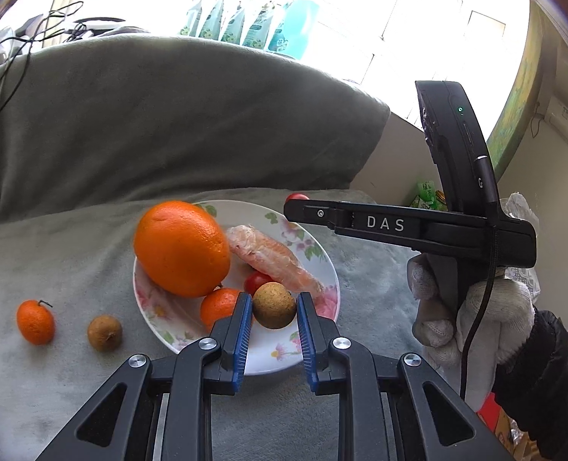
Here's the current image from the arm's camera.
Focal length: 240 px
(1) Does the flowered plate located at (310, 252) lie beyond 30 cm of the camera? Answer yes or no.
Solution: no
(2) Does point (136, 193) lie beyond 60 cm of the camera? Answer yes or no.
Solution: no
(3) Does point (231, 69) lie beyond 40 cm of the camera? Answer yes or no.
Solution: no
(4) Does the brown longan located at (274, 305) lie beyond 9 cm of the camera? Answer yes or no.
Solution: yes
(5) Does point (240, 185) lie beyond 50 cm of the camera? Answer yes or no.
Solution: no
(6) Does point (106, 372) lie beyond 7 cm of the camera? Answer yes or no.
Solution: yes
